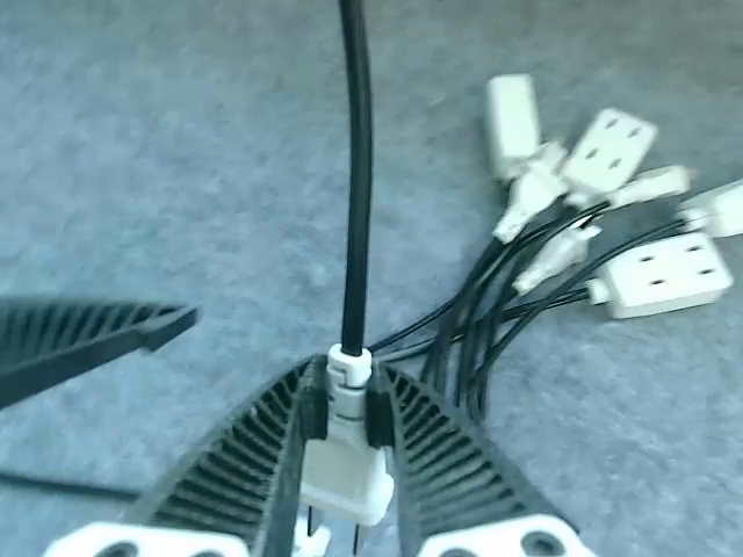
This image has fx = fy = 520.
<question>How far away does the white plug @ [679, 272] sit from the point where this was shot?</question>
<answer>23.3 centimetres</answer>
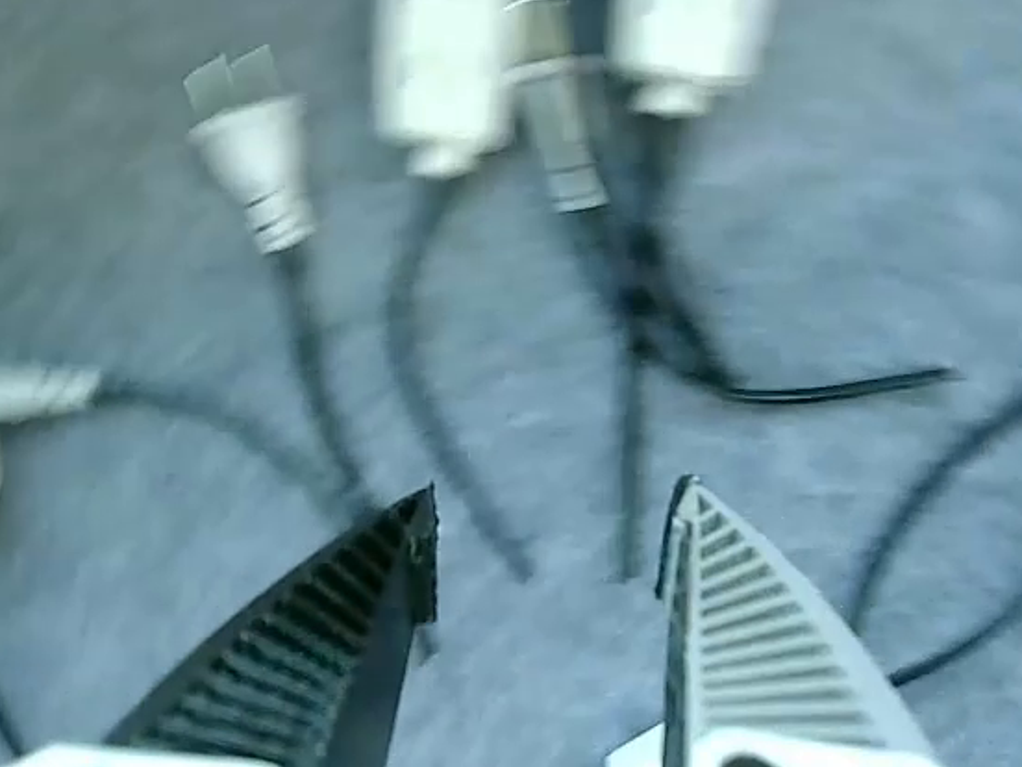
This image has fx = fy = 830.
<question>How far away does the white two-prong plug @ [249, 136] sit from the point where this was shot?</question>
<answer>23.0 centimetres</answer>
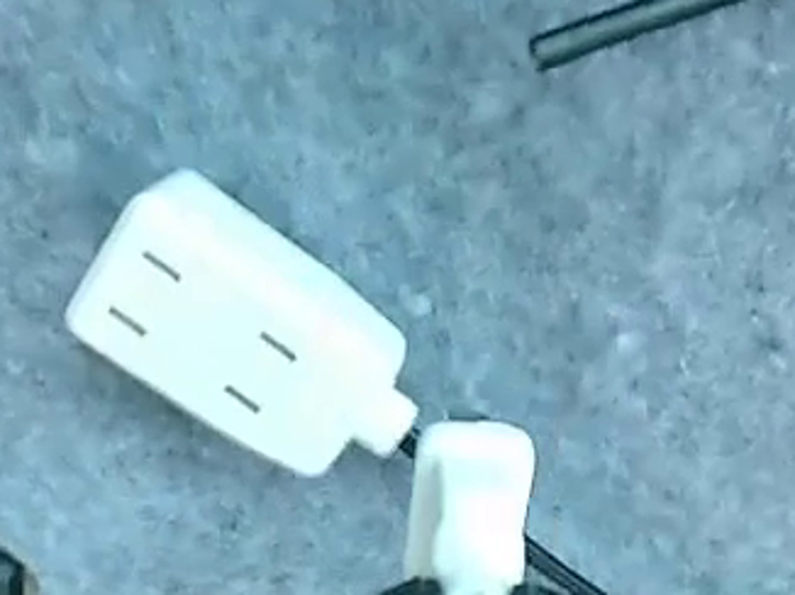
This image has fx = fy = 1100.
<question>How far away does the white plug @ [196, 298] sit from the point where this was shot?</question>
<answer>17.7 centimetres</answer>
